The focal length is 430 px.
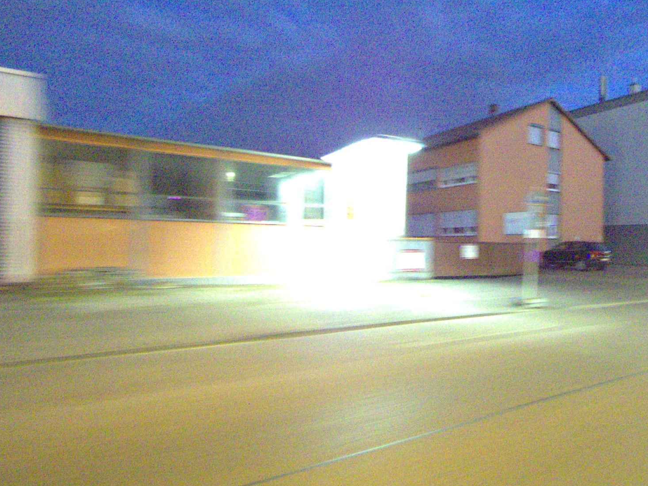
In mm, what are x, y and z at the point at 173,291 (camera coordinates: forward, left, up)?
(13193, 4361, -1367)

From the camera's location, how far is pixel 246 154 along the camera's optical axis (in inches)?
568

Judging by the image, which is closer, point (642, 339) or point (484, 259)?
point (642, 339)

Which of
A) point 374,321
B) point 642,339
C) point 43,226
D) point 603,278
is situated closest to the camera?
point 642,339

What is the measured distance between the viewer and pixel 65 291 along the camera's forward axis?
12291mm

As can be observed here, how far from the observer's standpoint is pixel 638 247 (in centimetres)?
3217

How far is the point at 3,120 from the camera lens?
39.8 ft

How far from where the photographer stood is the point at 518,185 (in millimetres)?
26454

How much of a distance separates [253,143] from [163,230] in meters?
3.96

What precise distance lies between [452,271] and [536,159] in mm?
13334

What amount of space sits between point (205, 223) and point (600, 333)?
37.4ft

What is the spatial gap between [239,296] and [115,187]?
4985 mm

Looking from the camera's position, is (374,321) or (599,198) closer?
(374,321)

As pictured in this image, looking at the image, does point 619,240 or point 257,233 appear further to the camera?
point 619,240

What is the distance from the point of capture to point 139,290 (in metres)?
12.8

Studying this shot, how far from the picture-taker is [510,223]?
23.1m

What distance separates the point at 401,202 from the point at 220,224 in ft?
20.1

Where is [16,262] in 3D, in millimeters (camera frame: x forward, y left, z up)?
(12278, 8045, -502)

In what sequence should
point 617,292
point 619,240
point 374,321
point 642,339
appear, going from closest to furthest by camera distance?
1. point 642,339
2. point 374,321
3. point 617,292
4. point 619,240

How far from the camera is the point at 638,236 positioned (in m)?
32.1

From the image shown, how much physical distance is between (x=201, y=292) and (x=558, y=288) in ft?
38.7

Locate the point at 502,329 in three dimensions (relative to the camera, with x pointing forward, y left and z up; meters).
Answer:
(7.98, -3.38, -1.57)

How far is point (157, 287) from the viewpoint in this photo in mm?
13460
